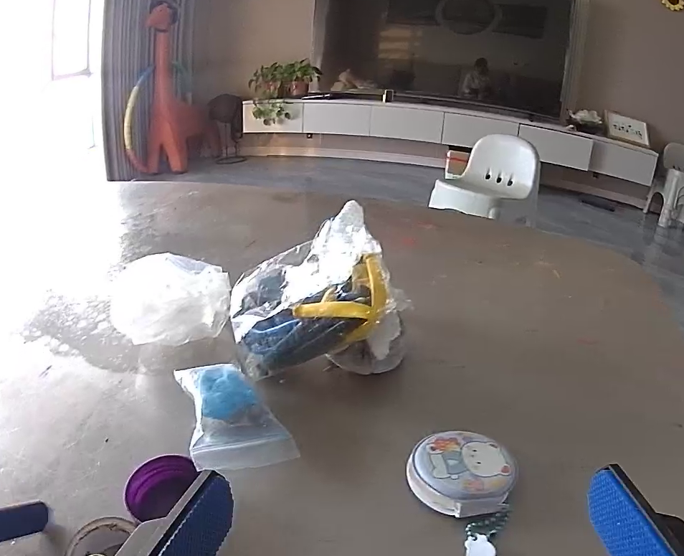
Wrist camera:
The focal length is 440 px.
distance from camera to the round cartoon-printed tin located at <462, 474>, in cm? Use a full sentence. From the viewpoint of this photo, the round cartoon-printed tin located at <462, 474> is 19.2 cm away.
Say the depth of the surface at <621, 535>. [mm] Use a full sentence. The estimated depth of the surface at <621, 535> from the camera is 69 mm.
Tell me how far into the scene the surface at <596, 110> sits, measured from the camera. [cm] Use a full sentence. Measured from the camera, the surface at <596, 110> is 234.1 cm away.
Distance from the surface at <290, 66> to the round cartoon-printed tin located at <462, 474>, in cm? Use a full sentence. Measured point to point, the round cartoon-printed tin located at <462, 474> and the surface at <290, 66> are 298.7 cm apart.
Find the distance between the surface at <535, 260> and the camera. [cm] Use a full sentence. The depth of the surface at <535, 260> is 47.8 cm.
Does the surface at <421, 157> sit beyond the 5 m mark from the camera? No
